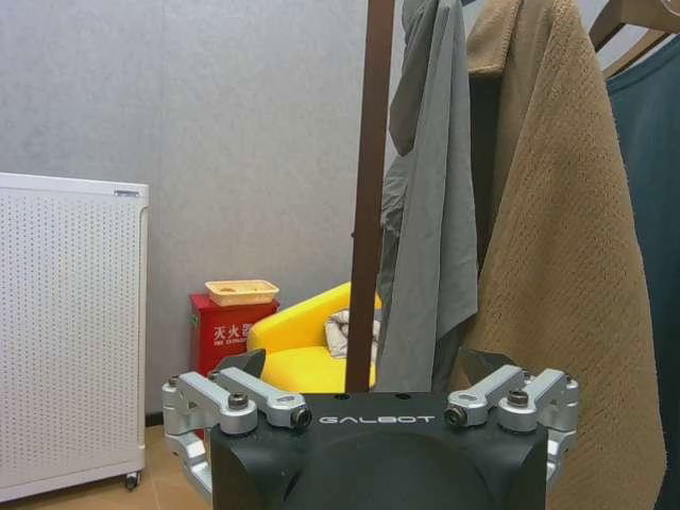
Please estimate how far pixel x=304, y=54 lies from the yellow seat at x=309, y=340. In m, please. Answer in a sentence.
Going straight from pixel x=304, y=54 to the yellow seat at x=309, y=340 covers 1.31 metres.
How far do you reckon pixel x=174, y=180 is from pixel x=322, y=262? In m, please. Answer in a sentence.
The real-world distance between pixel x=174, y=180 and pixel x=322, y=262 is approximately 0.81 metres.
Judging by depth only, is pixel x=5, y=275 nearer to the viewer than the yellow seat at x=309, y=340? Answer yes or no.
Yes
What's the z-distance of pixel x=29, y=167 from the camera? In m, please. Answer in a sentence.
The distance between the camera and pixel x=29, y=167 comes out to 1.49 metres.
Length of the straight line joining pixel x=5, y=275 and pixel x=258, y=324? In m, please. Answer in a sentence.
As the crow flies, pixel x=5, y=275 to pixel x=258, y=324 is 0.85 metres.
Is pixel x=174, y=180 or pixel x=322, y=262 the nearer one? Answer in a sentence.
Depth-wise, of pixel x=174, y=180 and pixel x=322, y=262, the nearer is pixel x=174, y=180.
